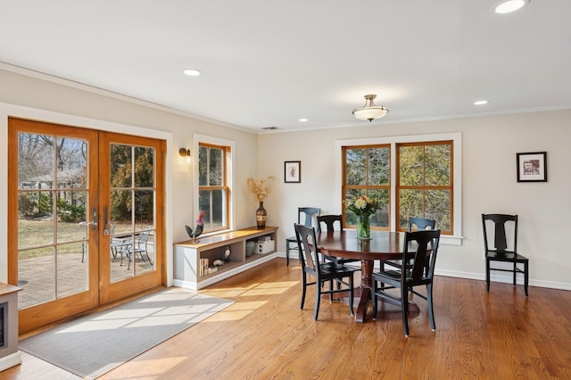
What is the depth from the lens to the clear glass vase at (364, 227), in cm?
388.1
